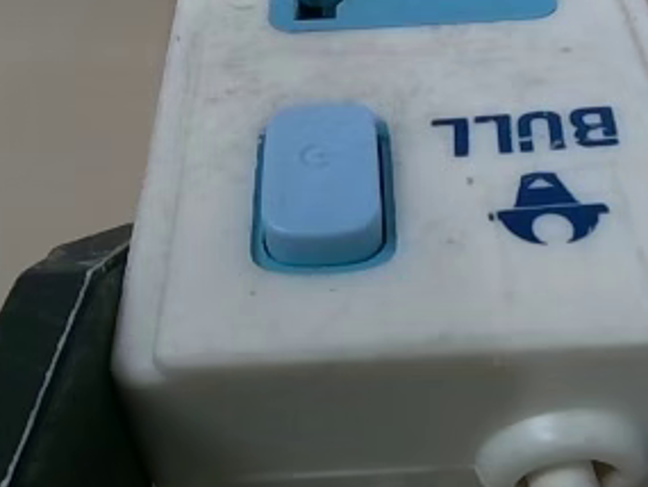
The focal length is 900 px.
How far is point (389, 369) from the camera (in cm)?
7.1
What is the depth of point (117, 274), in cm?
7.9
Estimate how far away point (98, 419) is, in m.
0.07
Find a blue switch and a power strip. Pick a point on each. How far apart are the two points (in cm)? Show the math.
Blue switch: pixel (317, 217), depth: about 7.5 cm
Power strip: pixel (444, 262), depth: about 7.7 cm
Offset in the image plane: about 1.1 cm
Depth offset = 7.7 - 7.5 = 0.2 cm
Distance = sqrt(offset in the image plane^2 + depth offset^2) = sqrt(1.1^2 + 0.2^2) = 1.1 cm
